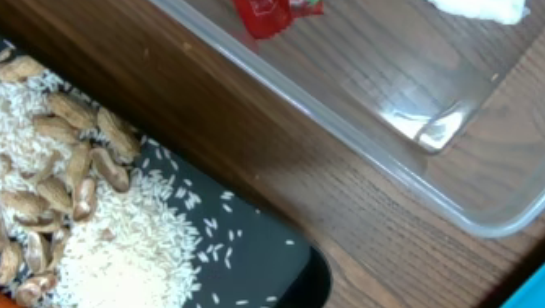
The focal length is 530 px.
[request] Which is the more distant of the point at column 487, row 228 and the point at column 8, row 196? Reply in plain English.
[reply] That's the point at column 8, row 196.
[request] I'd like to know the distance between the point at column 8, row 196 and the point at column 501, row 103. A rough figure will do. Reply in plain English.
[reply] Estimated: 269mm.
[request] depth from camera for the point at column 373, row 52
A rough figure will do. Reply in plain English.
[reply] I'd say 280mm.
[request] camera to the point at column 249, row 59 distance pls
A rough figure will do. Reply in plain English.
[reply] Close to 195mm.
